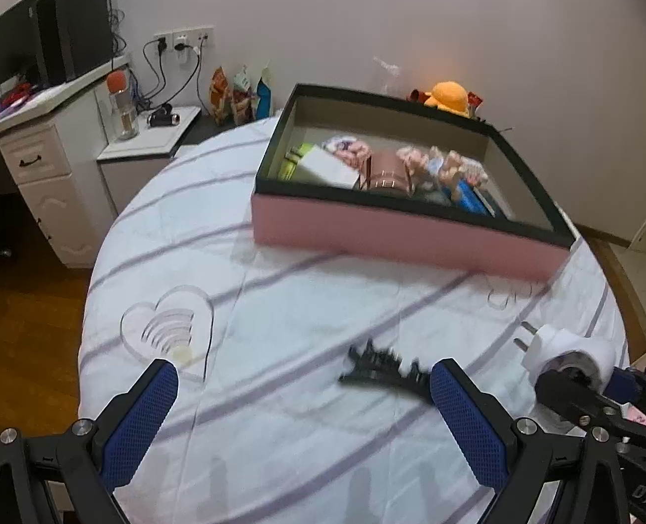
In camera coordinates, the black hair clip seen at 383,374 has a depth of 0.166 meters.
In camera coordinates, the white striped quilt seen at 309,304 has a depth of 0.200 meters.
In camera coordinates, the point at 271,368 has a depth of 0.166 meters.
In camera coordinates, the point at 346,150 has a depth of 0.294 meters.
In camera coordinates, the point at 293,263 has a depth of 0.223 meters.
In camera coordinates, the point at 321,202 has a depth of 0.204 meters.
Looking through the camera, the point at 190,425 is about 0.136 meters away.
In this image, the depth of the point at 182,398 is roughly 0.145 meters.
